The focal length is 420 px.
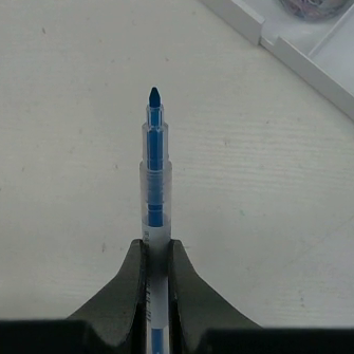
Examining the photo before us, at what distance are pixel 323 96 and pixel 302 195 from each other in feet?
0.247

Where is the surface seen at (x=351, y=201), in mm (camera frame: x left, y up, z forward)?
(-127, -18, 307)

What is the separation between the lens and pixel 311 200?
12.21 inches

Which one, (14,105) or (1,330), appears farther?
(14,105)

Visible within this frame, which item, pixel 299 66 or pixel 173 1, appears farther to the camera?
pixel 173 1

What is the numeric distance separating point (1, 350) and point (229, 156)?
0.293 meters

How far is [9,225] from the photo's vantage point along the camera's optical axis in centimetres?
33.6

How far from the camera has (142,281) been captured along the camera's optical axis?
0.346 ft

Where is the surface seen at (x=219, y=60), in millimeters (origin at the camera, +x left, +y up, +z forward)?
(-32, 89, 324)

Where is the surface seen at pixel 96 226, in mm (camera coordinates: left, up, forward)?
(64, -40, 328)

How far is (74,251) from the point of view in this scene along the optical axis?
12.94 inches

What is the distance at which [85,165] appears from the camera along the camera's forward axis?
332 millimetres

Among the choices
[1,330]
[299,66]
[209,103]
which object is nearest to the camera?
[1,330]

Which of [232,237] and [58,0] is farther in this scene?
[58,0]

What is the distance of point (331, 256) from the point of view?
306mm

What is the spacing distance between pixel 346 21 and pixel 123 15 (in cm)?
16.9

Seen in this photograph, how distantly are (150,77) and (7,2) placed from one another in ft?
0.460

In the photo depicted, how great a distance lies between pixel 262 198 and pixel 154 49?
14.3 centimetres

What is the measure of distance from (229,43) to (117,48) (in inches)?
3.48

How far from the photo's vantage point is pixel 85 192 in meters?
0.330

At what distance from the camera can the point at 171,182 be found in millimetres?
322

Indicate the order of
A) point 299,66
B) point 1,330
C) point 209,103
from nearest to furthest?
1. point 1,330
2. point 299,66
3. point 209,103

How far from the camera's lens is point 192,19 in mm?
328
